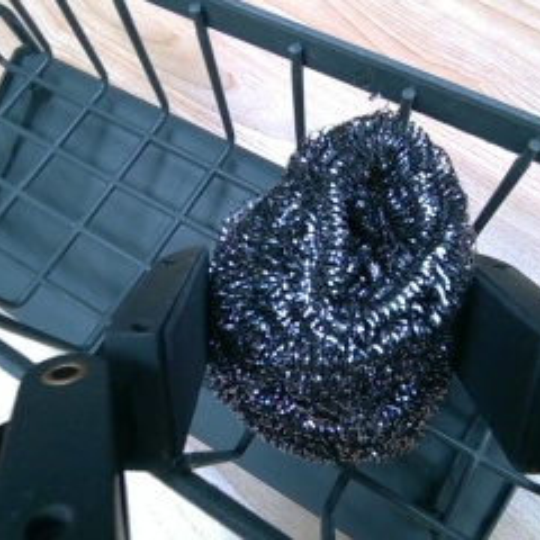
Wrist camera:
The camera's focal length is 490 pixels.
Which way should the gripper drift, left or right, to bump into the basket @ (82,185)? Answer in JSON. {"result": "left"}
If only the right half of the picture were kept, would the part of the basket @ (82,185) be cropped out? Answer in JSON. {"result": "yes"}
